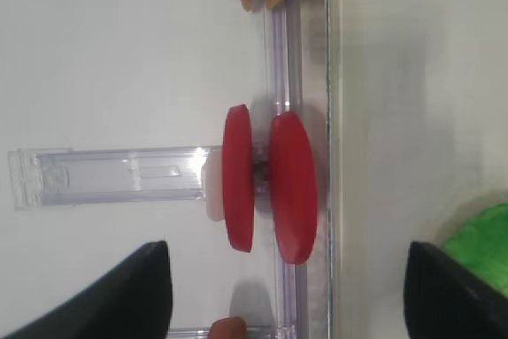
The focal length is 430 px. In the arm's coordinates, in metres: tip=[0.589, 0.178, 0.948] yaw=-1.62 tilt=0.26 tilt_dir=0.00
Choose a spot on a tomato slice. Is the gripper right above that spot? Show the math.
Tomato slice: at (292, 164)
Where the gripper would land: (287, 194)
Offset right in the image ≈ 0.002 m
Offset up in the image ≈ 0.014 m
Image right, in the arm's axes = (cos(yaw), sin(yaw)) = (cos(-1.62), sin(-1.62)) = (-0.049, -0.999)
Image up, in the arm's axes = (-sin(yaw), cos(yaw)) = (0.999, -0.049)
Move = offset right · image right + offset up · image up = 0.002 · (-0.049, -0.999) + 0.014 · (0.999, -0.049) = (0.014, -0.003) m
Target = tip + move = (0.589, 0.178) + (0.014, -0.003) = (0.603, 0.175) m
Length of the move = √(0.014² + (-0.003)²) = 0.014 m
Lined up (within 0.02 m)? 0.014 < 0.02, so yes
